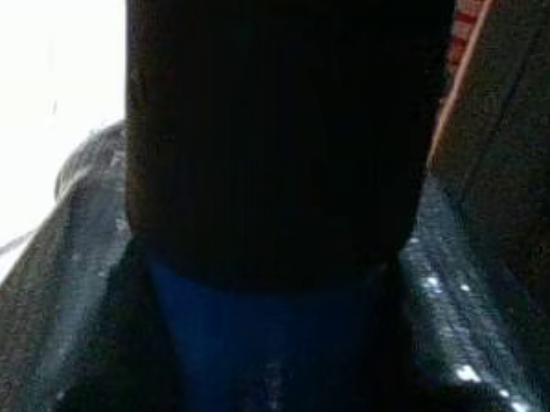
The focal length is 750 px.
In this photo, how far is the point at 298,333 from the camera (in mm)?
63

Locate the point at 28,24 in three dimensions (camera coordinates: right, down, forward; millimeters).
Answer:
(-402, -295, 1165)

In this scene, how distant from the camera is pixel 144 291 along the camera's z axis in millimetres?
63

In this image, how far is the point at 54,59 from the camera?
1.119 meters

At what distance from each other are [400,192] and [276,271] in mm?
11

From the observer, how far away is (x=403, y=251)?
2.68 inches

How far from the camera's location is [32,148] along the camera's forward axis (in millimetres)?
1012

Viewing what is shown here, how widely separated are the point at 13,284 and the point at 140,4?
27 mm

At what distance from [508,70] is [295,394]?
0.482m

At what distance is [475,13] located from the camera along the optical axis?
0.477 m

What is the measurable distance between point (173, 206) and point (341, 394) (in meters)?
0.023

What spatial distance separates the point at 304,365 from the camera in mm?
65

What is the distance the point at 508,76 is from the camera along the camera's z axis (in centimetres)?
51.6

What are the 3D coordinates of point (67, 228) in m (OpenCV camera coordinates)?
(-0.019, 0.002, 0.066)

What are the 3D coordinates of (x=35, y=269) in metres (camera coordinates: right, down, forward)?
(-0.021, 0.006, 0.064)

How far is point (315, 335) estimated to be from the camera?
0.063 meters

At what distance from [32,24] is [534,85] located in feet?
2.901
